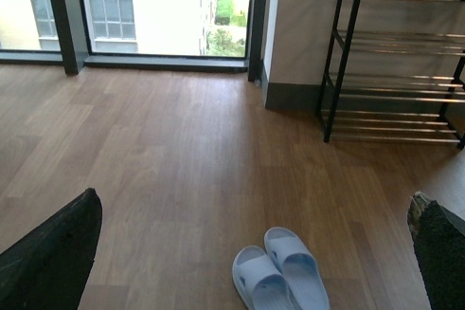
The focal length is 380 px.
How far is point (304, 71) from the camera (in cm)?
130.8
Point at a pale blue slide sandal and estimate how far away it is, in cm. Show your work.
Pixel: (260, 285)
Opposite edges: (249, 309), (287, 287)
Apparent span = √((287 − 249)² + (309 − 287)²) = 44 px
True span ≈ 8.5 cm
Depth = focal length × true span / apparent span = 380 × 8.5 / 44 = 73.4 cm
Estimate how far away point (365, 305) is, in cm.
72.2
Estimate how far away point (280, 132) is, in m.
1.235
